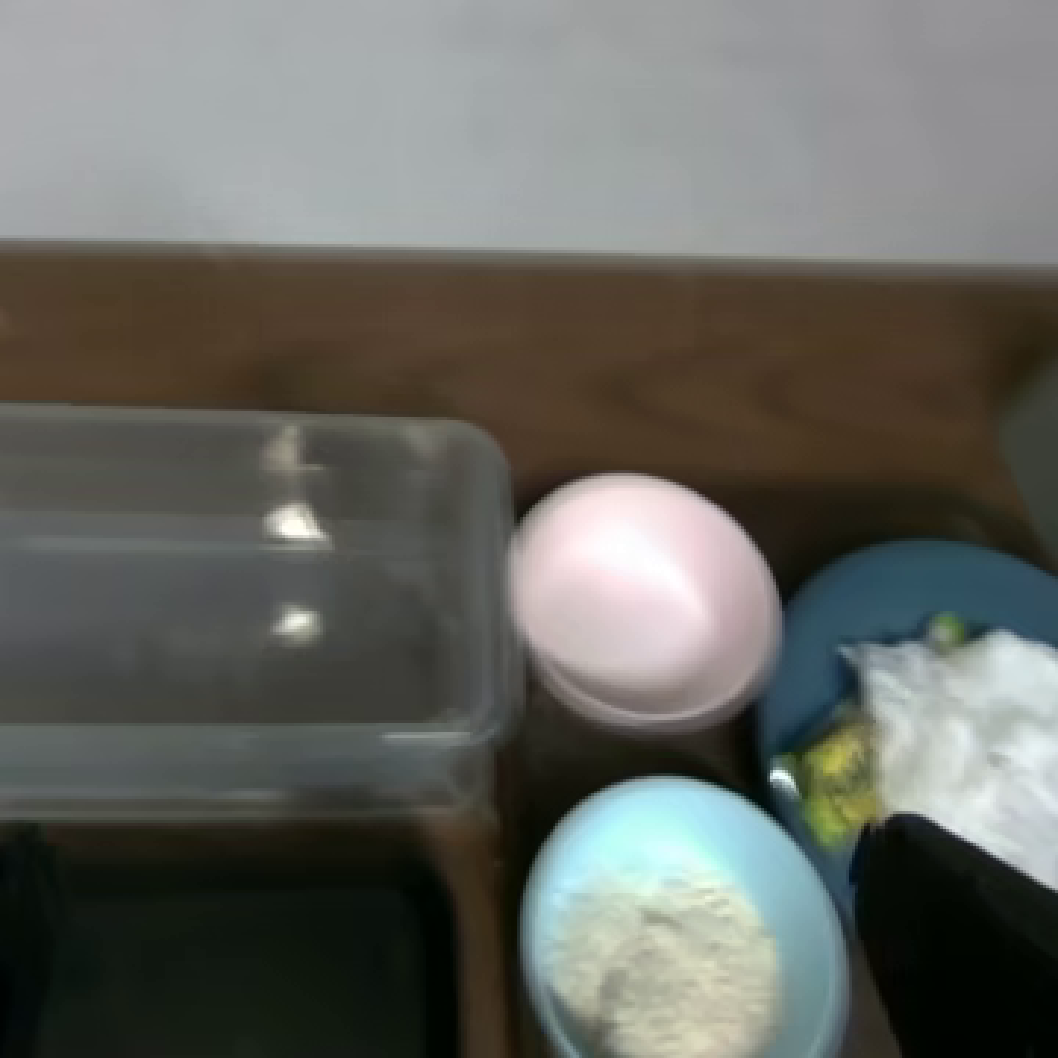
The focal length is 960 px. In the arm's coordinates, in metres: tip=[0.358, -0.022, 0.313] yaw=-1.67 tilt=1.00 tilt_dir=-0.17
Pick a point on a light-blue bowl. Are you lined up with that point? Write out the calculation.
Light-blue bowl: pixel (659, 824)
Spot straight below the gripper: (346, 1041)
Error right in the image ≈ 0.124 m
Error up in the image ≈ 0.081 m
Image right, in the arm's axes = (cos(yaw), sin(yaw)) = (cos(-1.67), sin(-1.67)) = (-0.099, -0.995)
Image up, in the arm's axes = (-sin(yaw), cos(yaw)) = (0.995, -0.099)
Move = error right × image right + error up × image up = 0.124 × (-0.099, -0.995) + 0.081 × (0.995, -0.099) = (0.068, -0.131) m
Target = tip + move = (0.358, -0.022) + (0.068, -0.131) = (0.426, -0.153) m
Length of the move = √(0.068² + (-0.131)²) = 0.148 m
Lined up (within 0.02 m)? 0.148 ≥ 0.02, so no
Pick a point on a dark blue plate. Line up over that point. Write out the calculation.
Dark blue plate: pixel (874, 598)
Spot straight below the gripper: (346, 1041)
Error right in the image ≈ 0.243 m
Error up in the image ≈ 0.194 m
Image right, in the arm's axes = (cos(yaw), sin(yaw)) = (cos(-1.67), sin(-1.67)) = (-0.099, -0.995)
Image up, in the arm's axes = (-sin(yaw), cos(yaw)) = (0.995, -0.099)
Move = error right × image right + error up × image up = 0.243 × (-0.099, -0.995) + 0.194 × (0.995, -0.099) = (0.169, -0.261) m
Target = tip + move = (0.358, -0.022) + (0.169, -0.261) = (0.527, -0.283) m
Length of the move = √(0.169² + (-0.261)²) = 0.311 m
Already lined up (within 0.02 m)? 0.311 ≥ 0.02, so no
